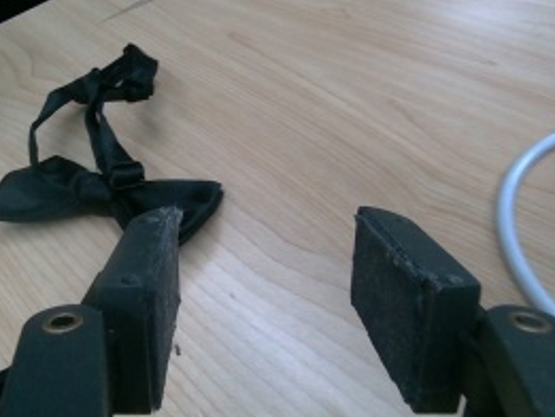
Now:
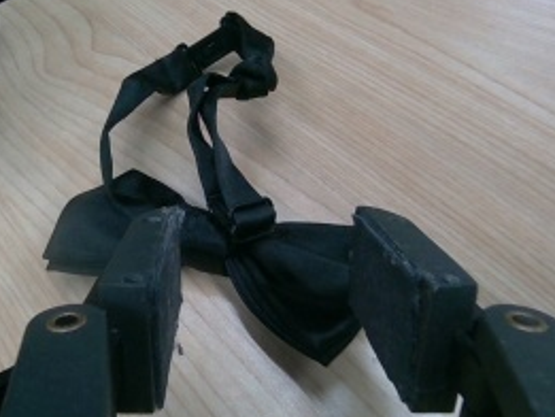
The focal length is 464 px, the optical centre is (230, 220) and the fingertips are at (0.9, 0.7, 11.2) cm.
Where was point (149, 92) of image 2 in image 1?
[66, 101]
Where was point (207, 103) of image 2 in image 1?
[99, 102]
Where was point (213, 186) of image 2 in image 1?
[100, 155]
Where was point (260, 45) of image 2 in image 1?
[144, 65]
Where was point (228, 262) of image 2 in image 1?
[112, 205]
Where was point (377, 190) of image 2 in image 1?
[225, 160]
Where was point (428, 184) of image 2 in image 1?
[258, 152]
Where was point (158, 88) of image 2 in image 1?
[74, 98]
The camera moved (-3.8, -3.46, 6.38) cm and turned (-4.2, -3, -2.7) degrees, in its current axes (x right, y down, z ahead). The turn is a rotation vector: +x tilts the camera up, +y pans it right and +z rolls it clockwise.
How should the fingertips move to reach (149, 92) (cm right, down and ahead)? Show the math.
Match in image 1: (66, 101)
Lens distortion: small
Corrected for the turn = (66, 101) rotated by (4.2, 3, 2.7) degrees = (96, 59)
Parallax in x = 96 - 149 = -53 px
Pixels from centre = 96 - 230 = -134 px
Depth = (focal length × move right - pixels from centre × move ahead) / parallax = (464 × (-3.8) - (-134) × 6.38) / (-53) = (-1763.2 - (-854.92)) / (-53) = -908.28 / (-53) = 17.1 cm
Right of the camera = (x - centre x) × depth / focal length = (149 - 230) × 17.1 / 464 = -3.0 cm
Down from the camera = (y - centre y) × depth / focal length = (92 - 220) × 17.1 / 464 = -4.7 cm
From the fingertips = (right, down, depth) - fingertips = (-3.0, -4.7, 17.1) - (0.9, 0.7, 11.2) = (-3.9, -5.4, 5.9) cm
Would closing now pinch that exact spot? no
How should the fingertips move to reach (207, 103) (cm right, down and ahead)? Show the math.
Match in image 1: (99, 102)
Lens distortion: small
Corrected for the turn = (99, 102) rotated by (4.2, 3, 2.7) degrees = (129, 61)
Parallax in x = 129 - 207 = -78 px
Pixels from centre = 129 - 230 = -101 px
Depth = (focal length × move right - pixels from centre × move ahead) / parallax = (464 × (-3.8) - (-101) × 6.38) / (-78) = (-1763.2 - (-644.38)) / (-78) = -1118.82 / (-78) = 14.3 cm
Right of the camera = (x - centre x) × depth / focal length = (207 - 230) × 14.3 / 464 = -0.7 cm
Down from the camera = (y - centre y) × depth / focal length = (103 - 220) × 14.3 / 464 = -3.6 cm
From the fingertips = (right, down, depth) - fingertips = (-0.7, -3.6, 14.3) - (0.9, 0.7, 11.2) = (-1.6, -4.3, 3.1) cm
Would closing now pinch that exact spot? no
